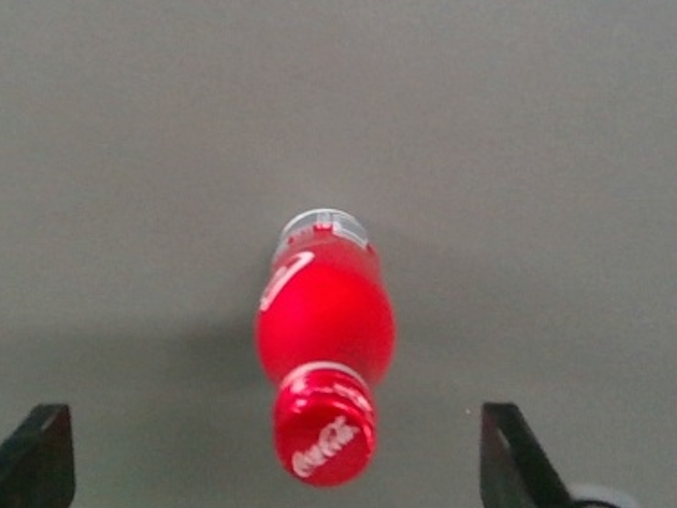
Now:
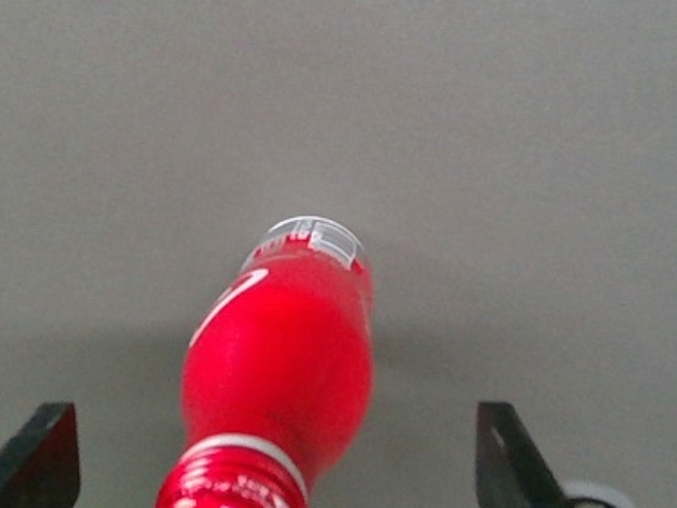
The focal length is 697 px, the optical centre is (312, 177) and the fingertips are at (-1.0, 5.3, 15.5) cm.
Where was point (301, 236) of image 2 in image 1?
[325, 226]
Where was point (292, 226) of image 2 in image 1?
[314, 217]
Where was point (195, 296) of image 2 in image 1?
[213, 287]
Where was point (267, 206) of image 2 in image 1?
[282, 203]
